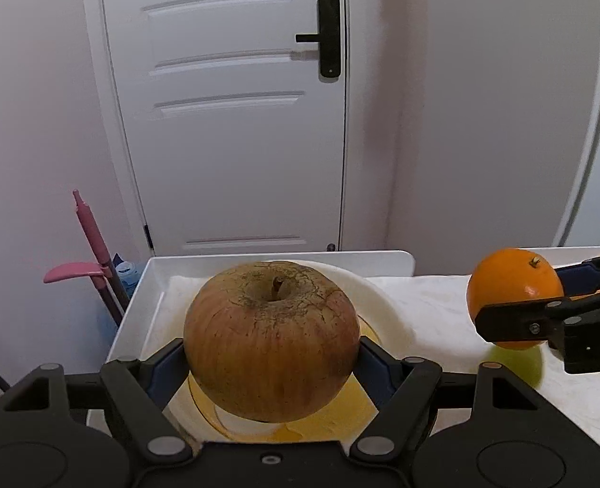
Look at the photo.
- What's the distance from my viewpoint to the white door at <228, 91>?
a. 105.2 centimetres b. 23.3 centimetres c. 49.5 centimetres d. 223.6 centimetres
- a
- How far from the white door at <228, 91> is the wrinkled brown-red apple at <271, 342>?
a. 109.8 centimetres b. 188.1 centimetres c. 64.1 centimetres d. 322.2 centimetres
- a
- Can you tell how far the orange at <514, 288> is from the camera?
a. 26.0 centimetres b. 15.5 centimetres c. 9.3 centimetres d. 43.4 centimetres
- b
- Nearer to camera: the white oval dish at <385, 309>, or the wrinkled brown-red apple at <271, 342>?
a. the wrinkled brown-red apple b. the white oval dish
- a
- Point <320, 211> and point <236, 109>: which of them is farther from the lens?
a. point <236, 109> b. point <320, 211>
- b
- How much farther from the viewer is point <376, 203> than point <61, 320>?
a. 54.7 centimetres b. 8.4 centimetres c. 15.7 centimetres d. 29.3 centimetres
- a
- how far between point <482, 263> and the white oval dish at <385, 309>
a. 7.5 centimetres b. 13.0 centimetres
- b
